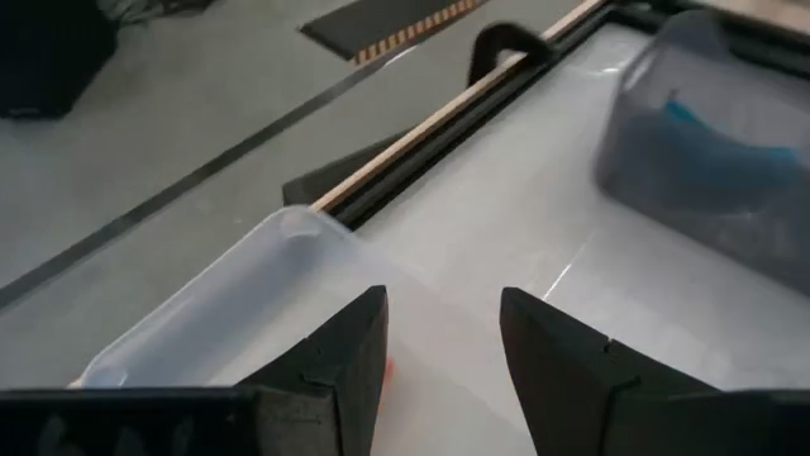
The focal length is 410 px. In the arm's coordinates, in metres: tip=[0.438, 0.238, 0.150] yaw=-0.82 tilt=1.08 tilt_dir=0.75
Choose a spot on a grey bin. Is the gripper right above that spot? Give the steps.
Grey bin: pixel (709, 139)
Where the gripper would land: (428, 439)
Offset right in the picture ≈ 0.162 m
Offset up in the picture ≈ 0.135 m
Picture right, in the arm's axes = (cos(yaw), sin(yaw)) = (cos(-0.82), sin(-0.82)) = (0.682, -0.731)
Picture up, in the arm's axes = (-sin(yaw), cos(yaw)) = (0.731, 0.682)
Move = offset right * picture right + offset up * picture up = 0.162 * (0.682, -0.731) + 0.135 * (0.731, 0.682) = (0.209, -0.026) m
Goal = tip + move = (0.438, 0.238) + (0.209, -0.026) = (0.647, 0.212) m
Distance to move = sqrt(0.209^2 + (-0.026)^2) = 0.211 m
Lined up (within 0.02 m)? 0.211 >= 0.02, so no
